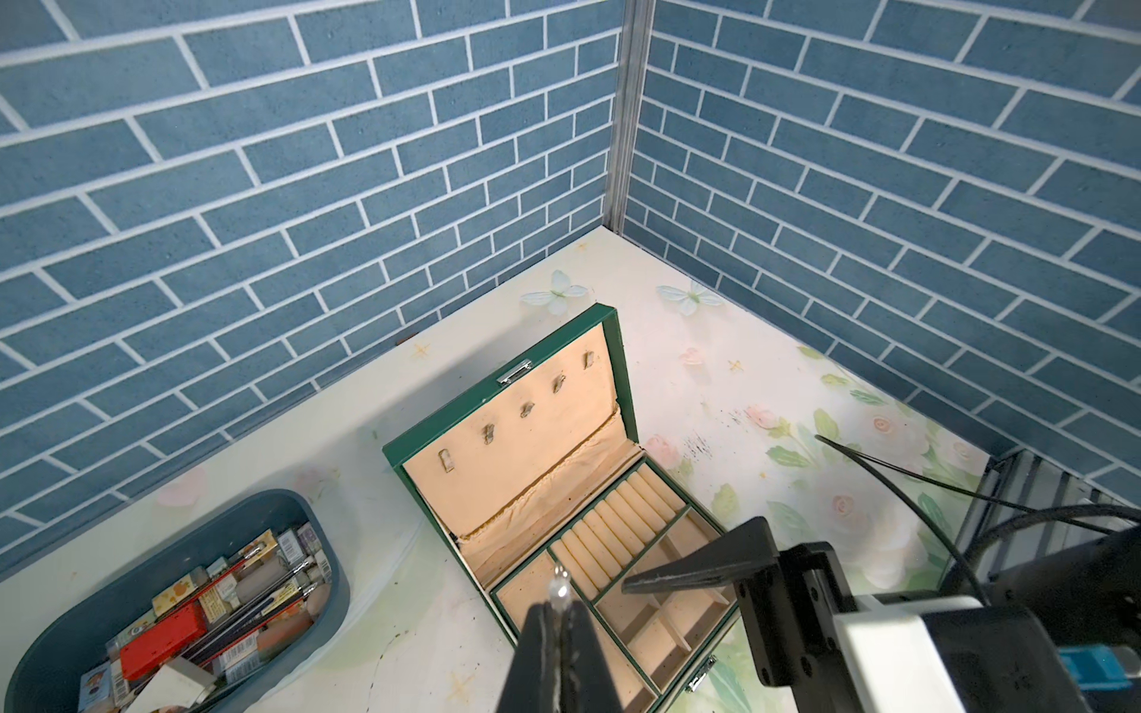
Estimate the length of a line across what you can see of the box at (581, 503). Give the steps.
Physical span ≈ 30.0 cm
Opposite edges: (494, 374), (696, 671)
Apparent span = sqrt((696 - 494)^2 + (671 - 374)^2) = 359 px
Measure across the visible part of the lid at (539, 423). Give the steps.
Physical span ≈ 22.5 cm
Opposite edges: (425, 500), (625, 366)
Apparent span = sqrt((625 - 425)^2 + (500 - 366)^2) = 241 px
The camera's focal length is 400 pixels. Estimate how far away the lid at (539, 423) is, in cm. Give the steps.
Distance from the camera = focal length * physical span / apparent span = 400 * 22.5 / 241 = 37.3 cm
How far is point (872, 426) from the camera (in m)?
0.56
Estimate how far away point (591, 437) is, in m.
0.43
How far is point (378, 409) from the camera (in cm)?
56.4
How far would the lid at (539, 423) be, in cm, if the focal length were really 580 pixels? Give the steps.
Distance from the camera = focal length * physical span / apparent span = 580 * 22.5 / 241 = 54.1 cm
